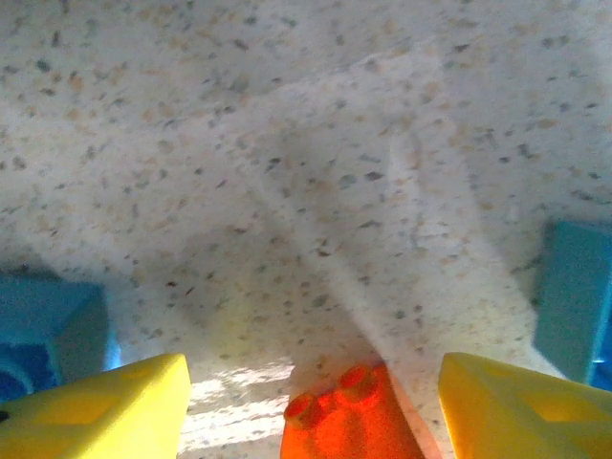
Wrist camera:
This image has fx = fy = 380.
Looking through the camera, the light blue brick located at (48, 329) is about 7 cm away.
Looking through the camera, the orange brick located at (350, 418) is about 9 cm away.
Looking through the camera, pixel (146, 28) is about 9 cm away.
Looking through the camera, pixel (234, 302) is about 10 cm away.
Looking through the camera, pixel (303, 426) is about 9 cm away.
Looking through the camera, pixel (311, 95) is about 9 cm away.
